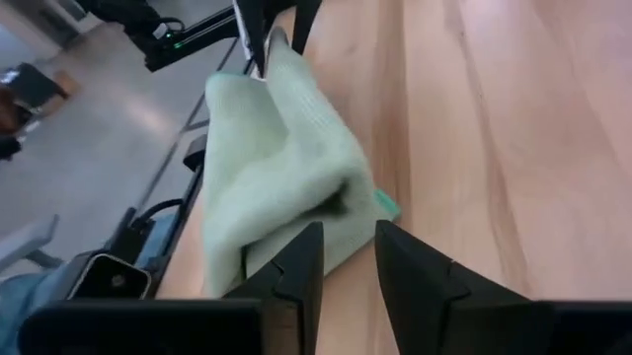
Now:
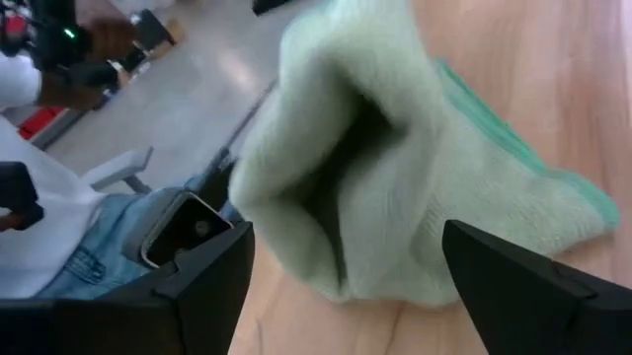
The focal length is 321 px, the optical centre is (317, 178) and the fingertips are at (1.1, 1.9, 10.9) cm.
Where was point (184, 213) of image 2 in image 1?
[96, 273]
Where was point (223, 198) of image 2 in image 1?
[136, 253]
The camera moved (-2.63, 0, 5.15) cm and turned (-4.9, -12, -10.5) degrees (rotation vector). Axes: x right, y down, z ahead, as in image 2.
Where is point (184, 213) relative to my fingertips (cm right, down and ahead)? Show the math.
In image 1: (96, 273)
Lens distortion: small
Without the rotation = (96, 273) rotated by (4.9, 12, 10.5) degrees = (177, 204)
Shift in y = 204 - 213 = -9 px, too small to triangulate
Estimated depth ≈ 17.5 cm
Right of the camera = (x - centre x) · depth / focal length = (184 - 317) · 17.5 / 321 = -7.3 cm
Down from the camera = (y - centre y) · depth / focal length = (213 - 178) · 17.5 / 321 = 1.9 cm
Offset = (right, down, depth) - fingertips = (-7.3, 1.9, 17.5) - (1.1, 1.9, 10.9) = (-8.4, 0.0, 6.6) cm
Is that point where the fingertips would close? no
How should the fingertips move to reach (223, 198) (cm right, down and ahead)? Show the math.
In image 1: (136, 253)
Lens distortion: small, but the shift is too small to rely on once the turn is undone
Estimated depth ≈ 20.4 cm
Right of the camera = (x - centre x) · depth / focal length = (223 - 317) · 20.4 / 321 = -6.0 cm
Down from the camera = (y - centre y) · depth / focal length = (198 - 178) · 20.4 / 321 = 1.3 cm
Offset = (right, down, depth) - fingertips = (-6.0, 1.3, 20.4) - (1.1, 1.9, 10.9) = (-7.1, -0.6, 9.5) cm
Is that point where the fingertips would close? no
